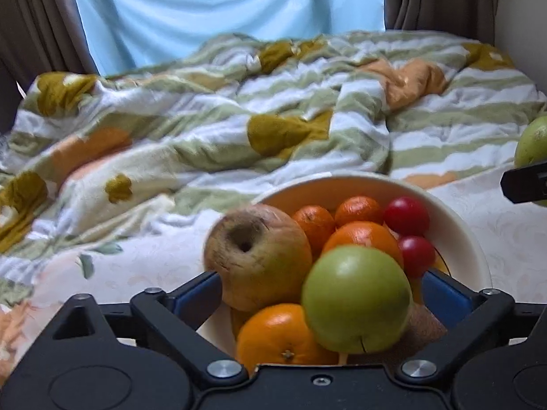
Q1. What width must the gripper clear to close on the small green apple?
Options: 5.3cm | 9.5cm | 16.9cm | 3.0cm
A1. 5.3cm

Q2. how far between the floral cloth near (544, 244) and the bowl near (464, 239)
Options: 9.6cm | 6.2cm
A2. 9.6cm

